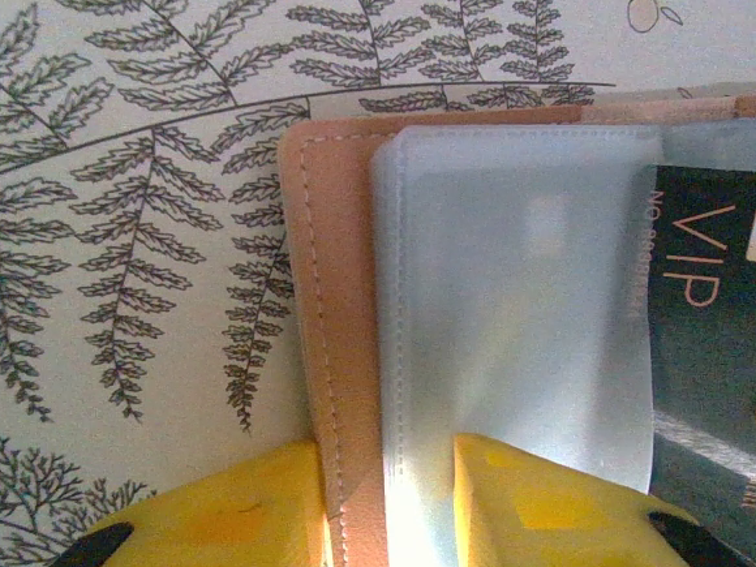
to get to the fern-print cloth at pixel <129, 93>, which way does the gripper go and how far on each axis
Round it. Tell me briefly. You'd move 4cm to the left, 6cm up and 1cm forward.
